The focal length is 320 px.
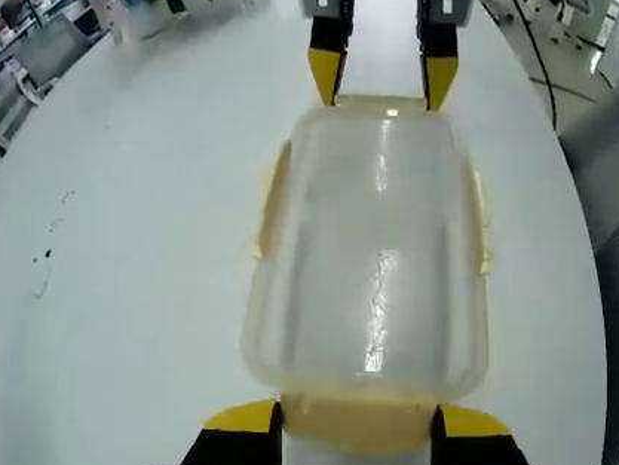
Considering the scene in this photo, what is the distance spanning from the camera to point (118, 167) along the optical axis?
340 mm

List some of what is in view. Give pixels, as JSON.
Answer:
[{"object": "clear food container", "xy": [367, 248]}]

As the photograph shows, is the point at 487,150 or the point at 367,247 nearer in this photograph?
the point at 367,247

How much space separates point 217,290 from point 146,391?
10.4 cm

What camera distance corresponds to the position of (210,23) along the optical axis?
0.544 metres

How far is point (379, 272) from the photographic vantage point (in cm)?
16.9

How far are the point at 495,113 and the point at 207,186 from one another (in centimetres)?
31.4

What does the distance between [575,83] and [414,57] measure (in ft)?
7.860

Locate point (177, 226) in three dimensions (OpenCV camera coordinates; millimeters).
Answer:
(-122, -7, 273)

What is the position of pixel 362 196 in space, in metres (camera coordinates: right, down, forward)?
(0.033, -0.022, 0.195)

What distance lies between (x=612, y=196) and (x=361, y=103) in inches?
10.76

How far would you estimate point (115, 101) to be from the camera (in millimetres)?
444

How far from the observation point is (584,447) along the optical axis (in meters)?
0.121

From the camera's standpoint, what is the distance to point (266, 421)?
0.091 m

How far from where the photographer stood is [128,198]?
30.6cm

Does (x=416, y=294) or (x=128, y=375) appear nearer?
(x=416, y=294)

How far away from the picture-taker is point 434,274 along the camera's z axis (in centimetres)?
16.4

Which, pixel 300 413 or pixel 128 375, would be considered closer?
pixel 300 413
